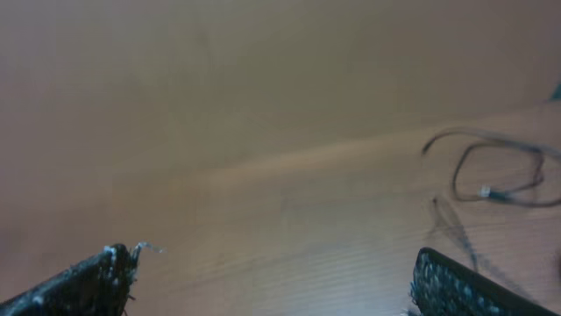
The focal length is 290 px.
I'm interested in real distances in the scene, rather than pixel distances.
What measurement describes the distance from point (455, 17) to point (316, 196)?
405mm

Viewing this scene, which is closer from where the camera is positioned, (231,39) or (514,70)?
(231,39)

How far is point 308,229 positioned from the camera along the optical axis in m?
0.523

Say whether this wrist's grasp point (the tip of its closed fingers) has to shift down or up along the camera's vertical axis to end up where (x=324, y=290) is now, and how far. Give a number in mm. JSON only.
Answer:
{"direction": "down", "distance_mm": 173}

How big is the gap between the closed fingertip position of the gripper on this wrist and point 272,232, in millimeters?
455

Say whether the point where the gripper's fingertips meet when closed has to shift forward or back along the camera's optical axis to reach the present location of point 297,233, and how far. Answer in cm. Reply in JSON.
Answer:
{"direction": "forward", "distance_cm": 42.8}

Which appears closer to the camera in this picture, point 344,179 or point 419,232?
point 419,232

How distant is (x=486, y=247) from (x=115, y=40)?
0.706 m

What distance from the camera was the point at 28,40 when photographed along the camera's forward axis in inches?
19.89

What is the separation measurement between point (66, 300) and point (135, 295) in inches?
21.28

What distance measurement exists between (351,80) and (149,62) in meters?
0.392

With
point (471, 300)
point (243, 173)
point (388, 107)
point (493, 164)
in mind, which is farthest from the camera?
point (243, 173)

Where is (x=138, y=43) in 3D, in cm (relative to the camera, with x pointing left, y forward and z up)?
(25.4, 51.2, 20.5)

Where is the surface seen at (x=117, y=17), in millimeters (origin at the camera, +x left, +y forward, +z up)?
(276, 483, 237)

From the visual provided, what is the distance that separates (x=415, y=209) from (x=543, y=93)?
15.73 inches

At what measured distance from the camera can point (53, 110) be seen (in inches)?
23.59

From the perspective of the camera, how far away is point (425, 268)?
8.7 centimetres

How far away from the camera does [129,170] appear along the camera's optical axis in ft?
2.362

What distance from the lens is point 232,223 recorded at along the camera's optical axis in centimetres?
57.5

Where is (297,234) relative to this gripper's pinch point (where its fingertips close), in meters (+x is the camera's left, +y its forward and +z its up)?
(-0.036, 0.426, -0.108)

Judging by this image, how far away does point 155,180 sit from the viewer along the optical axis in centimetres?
73.1

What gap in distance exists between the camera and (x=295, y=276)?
467 millimetres

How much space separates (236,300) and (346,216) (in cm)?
23.9

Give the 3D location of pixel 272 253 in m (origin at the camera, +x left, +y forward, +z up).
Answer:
(0.010, 0.507, -0.172)

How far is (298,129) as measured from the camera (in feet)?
2.120

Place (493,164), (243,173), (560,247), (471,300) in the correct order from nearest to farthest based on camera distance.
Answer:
(471,300), (560,247), (493,164), (243,173)
